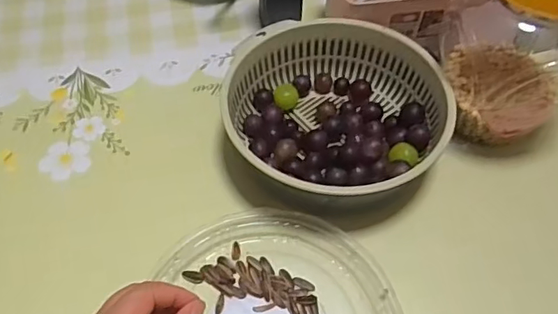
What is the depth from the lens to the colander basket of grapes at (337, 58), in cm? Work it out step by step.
Edge pixels: (220, 112), (456, 112)
Real size parallel to the image plane ≈ 25.0 cm
Size in pixels = 456 - 220 = 236 px
Focal length ≈ 520 px
Distance = focal length * real size / size in pixels = 520 * 25.0 / 236 = 55.1 cm
